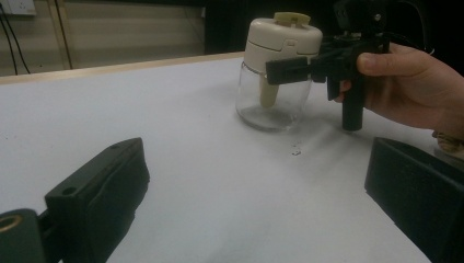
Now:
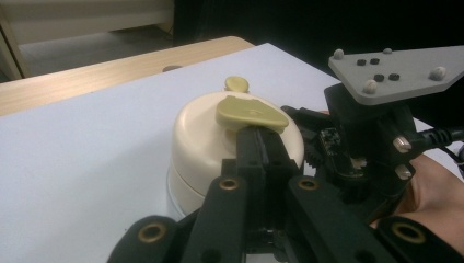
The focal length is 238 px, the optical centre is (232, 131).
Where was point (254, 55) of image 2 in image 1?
hidden
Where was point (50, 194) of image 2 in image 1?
[159, 100]
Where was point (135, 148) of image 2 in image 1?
[205, 88]
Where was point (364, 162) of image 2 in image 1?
[360, 34]
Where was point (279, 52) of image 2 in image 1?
hidden
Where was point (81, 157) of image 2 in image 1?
[172, 89]
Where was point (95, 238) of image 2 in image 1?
[192, 117]
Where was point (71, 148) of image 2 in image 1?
[165, 85]
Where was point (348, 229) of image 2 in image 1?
on the gripper
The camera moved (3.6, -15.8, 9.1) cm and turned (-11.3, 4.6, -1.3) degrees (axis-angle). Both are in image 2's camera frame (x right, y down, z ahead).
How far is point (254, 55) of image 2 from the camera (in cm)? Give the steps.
Match in image 1: hidden, so can't triangulate
Depth ≈ 49.0 cm
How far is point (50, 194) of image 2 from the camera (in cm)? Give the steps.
Match in image 1: (159, 100)
Lens distortion: small
Without the rotation = (159, 100) rotated by (11.3, -4.6, 1.3) degrees = (135, 47)
Disparity in y = 47 - 194 = -147 px
Pixels from centre = 47 - 131 = -84 px
Depth = (focal length × move down - pixels from centre × move ahead) / disparity = (238 × (-15.8) - (-84) × 9.1) / (-147) = (-3760.4 - (-764.4)) / (-147) = -2996 / (-147) = 20.4 cm
